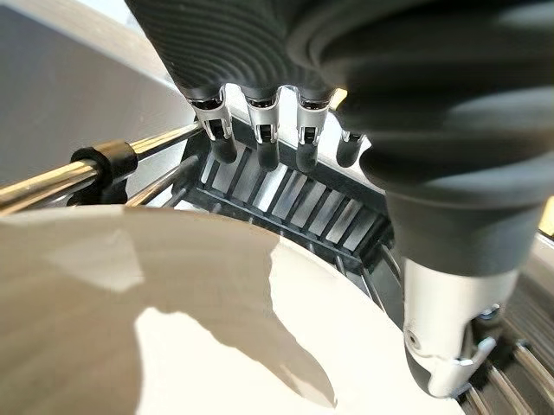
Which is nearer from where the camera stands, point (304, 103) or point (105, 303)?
point (105, 303)

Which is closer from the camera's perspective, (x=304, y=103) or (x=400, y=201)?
(x=400, y=201)

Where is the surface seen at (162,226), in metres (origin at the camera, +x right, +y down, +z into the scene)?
(-0.030, 0.001, 0.067)

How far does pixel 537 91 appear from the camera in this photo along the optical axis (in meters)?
0.044

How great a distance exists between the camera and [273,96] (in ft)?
0.445

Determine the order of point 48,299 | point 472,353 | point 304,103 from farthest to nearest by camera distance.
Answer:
point 304,103 > point 472,353 > point 48,299

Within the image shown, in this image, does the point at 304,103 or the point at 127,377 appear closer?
the point at 127,377

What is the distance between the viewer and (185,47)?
78 millimetres

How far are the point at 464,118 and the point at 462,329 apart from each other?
0.054 metres

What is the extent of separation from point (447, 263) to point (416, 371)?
1.02 inches

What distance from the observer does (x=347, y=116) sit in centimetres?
6.2

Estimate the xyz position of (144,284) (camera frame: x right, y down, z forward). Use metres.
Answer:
(-0.033, 0.015, 0.065)

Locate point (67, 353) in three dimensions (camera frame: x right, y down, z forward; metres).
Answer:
(-0.044, 0.026, 0.055)

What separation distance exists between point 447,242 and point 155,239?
68 millimetres

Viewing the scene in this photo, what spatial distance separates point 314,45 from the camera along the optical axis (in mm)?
59

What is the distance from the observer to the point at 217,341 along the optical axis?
69mm

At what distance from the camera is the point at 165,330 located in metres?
0.065

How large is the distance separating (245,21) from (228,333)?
0.252 ft

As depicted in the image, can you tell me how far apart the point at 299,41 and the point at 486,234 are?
5.8cm

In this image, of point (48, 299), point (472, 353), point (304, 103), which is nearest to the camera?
point (48, 299)

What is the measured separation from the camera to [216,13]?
2.48 inches

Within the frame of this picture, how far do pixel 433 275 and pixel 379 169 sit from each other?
0.029 metres

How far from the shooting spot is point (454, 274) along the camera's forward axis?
0.205ft
